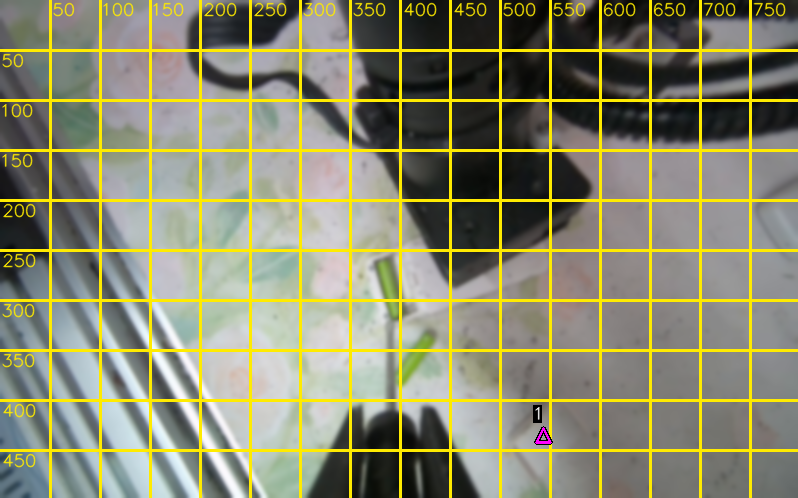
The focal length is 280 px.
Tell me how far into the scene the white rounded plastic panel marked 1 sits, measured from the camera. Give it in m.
0.216 m
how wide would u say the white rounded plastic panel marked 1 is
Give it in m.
0.039 m
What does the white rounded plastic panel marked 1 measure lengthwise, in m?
0.056 m
